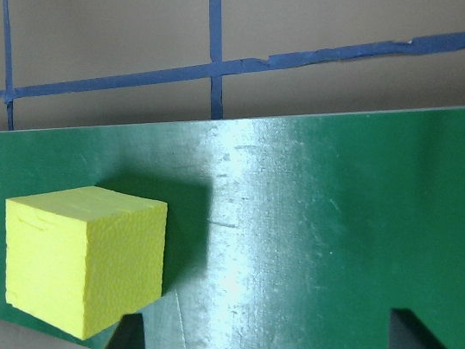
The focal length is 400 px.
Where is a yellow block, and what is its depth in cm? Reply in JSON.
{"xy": [85, 253], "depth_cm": 19.2}
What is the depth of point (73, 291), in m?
0.20
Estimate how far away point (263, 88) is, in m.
0.28
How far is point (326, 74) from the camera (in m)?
0.26
